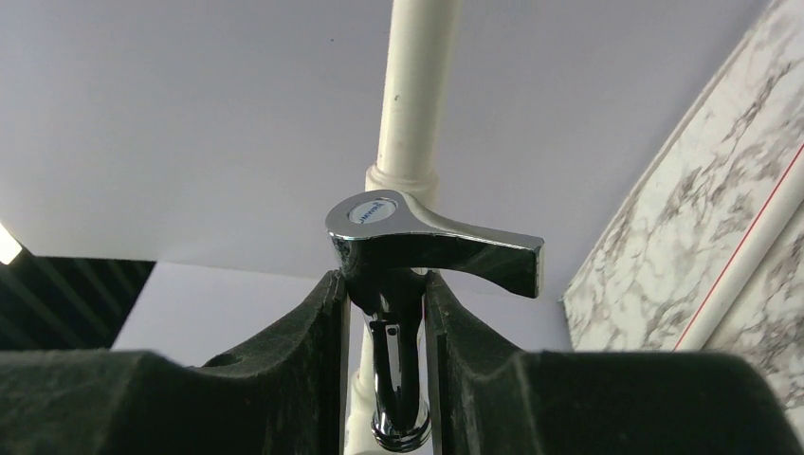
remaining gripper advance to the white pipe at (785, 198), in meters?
Approximately 0.19m

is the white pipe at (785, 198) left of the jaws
No

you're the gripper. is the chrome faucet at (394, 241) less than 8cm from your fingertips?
Yes

